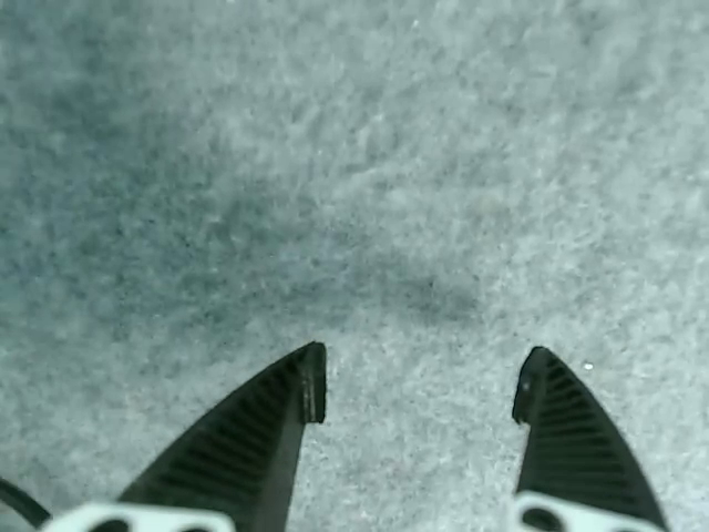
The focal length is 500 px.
Which one is deeper in the image, point (606,467) or point (115,385)?

point (115,385)

How far does the camera sit from point (185,489), in metres?

0.080

How far does point (10,211) lie from the point of view of this shot, in metres?

0.130

Find the distance between point (554,438) and the camera. (in metres)

0.092

